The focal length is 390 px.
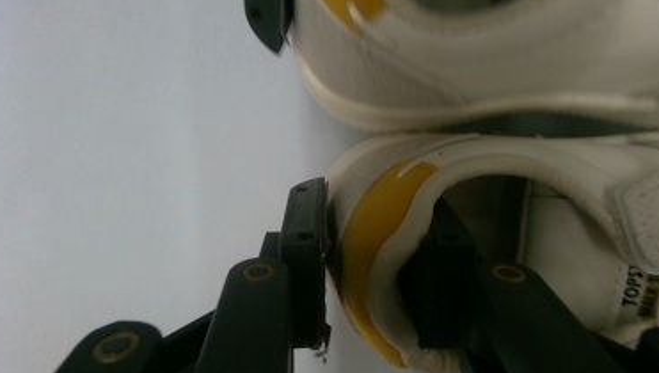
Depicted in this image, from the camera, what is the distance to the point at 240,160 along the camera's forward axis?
143 millimetres

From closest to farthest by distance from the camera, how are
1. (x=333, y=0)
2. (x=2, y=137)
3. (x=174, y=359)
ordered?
(x=174, y=359), (x=333, y=0), (x=2, y=137)

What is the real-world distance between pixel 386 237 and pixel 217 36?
10.1 centimetres

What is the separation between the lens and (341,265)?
8.8 centimetres

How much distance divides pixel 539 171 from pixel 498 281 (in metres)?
0.030

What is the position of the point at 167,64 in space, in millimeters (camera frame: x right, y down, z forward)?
(-58, -43, 137)

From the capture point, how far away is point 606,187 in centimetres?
8.0

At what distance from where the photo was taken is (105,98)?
13.5cm

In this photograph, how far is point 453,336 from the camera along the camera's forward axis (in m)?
0.079

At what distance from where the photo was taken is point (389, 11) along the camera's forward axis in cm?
8.1

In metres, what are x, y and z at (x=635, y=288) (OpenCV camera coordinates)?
(0.070, 0.023, 0.088)

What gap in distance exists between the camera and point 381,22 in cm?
8.3

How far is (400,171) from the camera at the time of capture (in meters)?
0.087

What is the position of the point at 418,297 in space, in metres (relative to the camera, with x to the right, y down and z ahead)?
(0.019, 0.024, 0.082)

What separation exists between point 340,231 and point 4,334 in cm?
13.4

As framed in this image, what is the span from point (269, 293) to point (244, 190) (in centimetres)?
8.5

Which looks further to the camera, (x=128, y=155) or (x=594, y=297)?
(x=128, y=155)

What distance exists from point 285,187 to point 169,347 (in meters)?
0.091

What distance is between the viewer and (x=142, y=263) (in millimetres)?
139

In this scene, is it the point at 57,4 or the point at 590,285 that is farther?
the point at 57,4

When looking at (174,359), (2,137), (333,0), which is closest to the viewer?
(174,359)

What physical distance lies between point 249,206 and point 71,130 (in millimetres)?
67

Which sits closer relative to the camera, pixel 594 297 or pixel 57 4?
pixel 594 297
